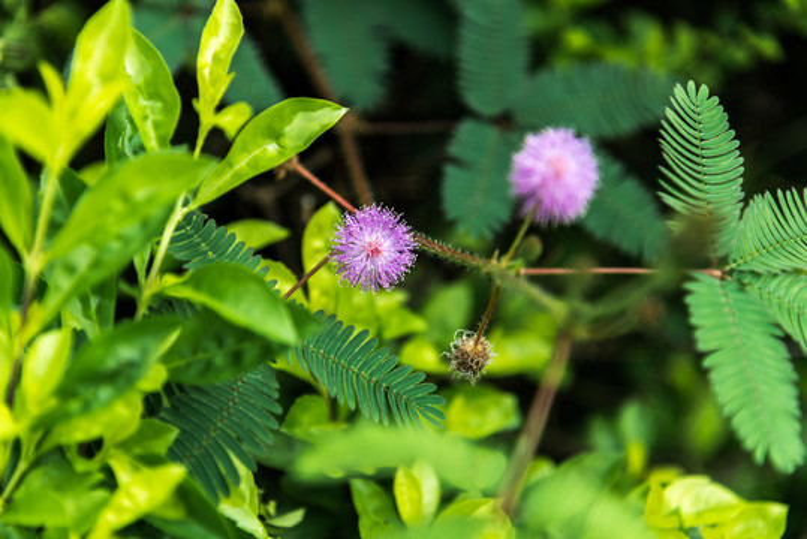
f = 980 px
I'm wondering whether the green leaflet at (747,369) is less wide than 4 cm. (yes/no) yes
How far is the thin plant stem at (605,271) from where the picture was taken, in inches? approx. 9.2 in
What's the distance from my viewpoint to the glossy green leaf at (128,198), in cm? approx. 17.2 cm
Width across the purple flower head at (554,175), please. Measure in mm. approx. 23 mm
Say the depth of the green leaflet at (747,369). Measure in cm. approx. 21.1 cm
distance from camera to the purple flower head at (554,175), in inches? approx. 10.1 in
